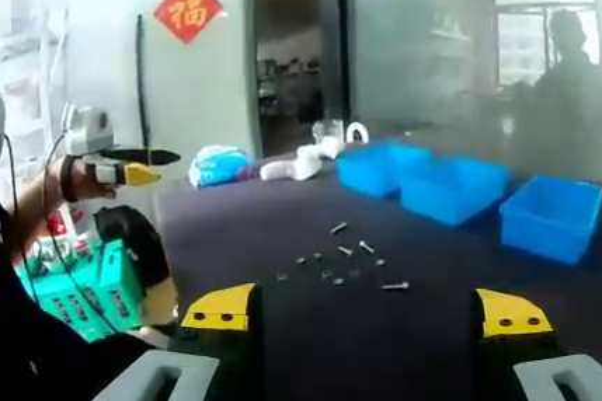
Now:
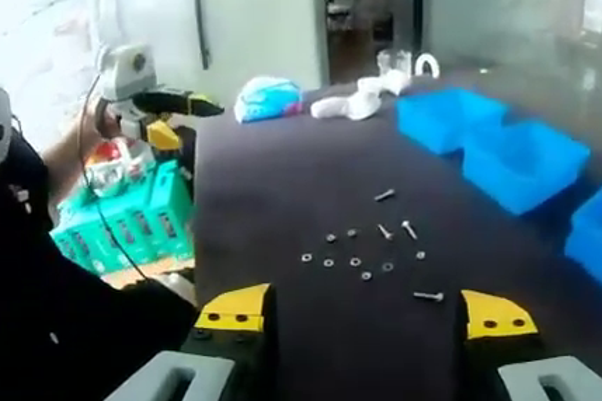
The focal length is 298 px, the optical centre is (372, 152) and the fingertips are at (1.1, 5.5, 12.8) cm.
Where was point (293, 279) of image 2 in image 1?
[273, 293]
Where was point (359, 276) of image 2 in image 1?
[332, 283]
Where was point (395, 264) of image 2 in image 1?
[360, 271]
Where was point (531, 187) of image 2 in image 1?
[462, 198]
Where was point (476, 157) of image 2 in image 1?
[412, 190]
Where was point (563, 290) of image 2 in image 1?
[510, 268]
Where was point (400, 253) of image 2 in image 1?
[362, 263]
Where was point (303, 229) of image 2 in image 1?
[271, 260]
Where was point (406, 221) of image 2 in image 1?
[362, 241]
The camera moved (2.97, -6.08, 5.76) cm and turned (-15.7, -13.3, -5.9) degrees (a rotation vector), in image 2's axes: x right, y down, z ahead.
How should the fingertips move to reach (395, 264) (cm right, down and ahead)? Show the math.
In image 1: (360, 271)
Lens distortion: small
Corrected for the turn = (360, 271) rotated by (15.7, 13.3, 5.9) degrees = (421, 186)
Parallax in y = 186 - 264 = -78 px
Pixels from centre = 186 - 152 = 34 px
Depth = (focal length × move down - pixels from centre × move ahead) / parallax = (298 × (-6.08) - 34 × 5.76) / (-78) = (-1811.84 - 195.84) / (-78) = -2007.68 / (-78) = 25.7 cm
Right of the camera ≈ 2.0 cm
Down from the camera ≈ 10.2 cm
From the fingertips = (right, down, depth) - fingertips = (2.0, 10.2, 25.7) - (1.1, 5.5, 12.8) = (0.9, 4.7, 12.9) cm
Would closing now pinch that exact spot? no
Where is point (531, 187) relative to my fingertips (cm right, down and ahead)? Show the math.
In image 1: (462, 198)
Lens distortion: large, but it has little effect on this depth
Corrected for the turn = (462, 198) rotated by (15.7, 13.3, 5.9) degrees = (542, 130)
Parallax in y = 130 - 187 = -57 px
Pixels from centre = 130 - 152 = -22 px
Depth = (focal length × move down - pixels from centre × move ahead) / parallax = (298 × (-6.08) - (-22) × 5.76) / (-57) = (-1811.84 - (-126.72)) / (-57) = -1685.12 / (-57) = 29.6 cm
Right of the camera ≈ 17.6 cm
Down from the camera ≈ 3.9 cm
From the fingertips = (right, down, depth) - fingertips = (17.6, 3.9, 29.6) - (1.1, 5.5, 12.8) = (16.5, -1.6, 16.8) cm
Would closing now pinch that exact spot? no
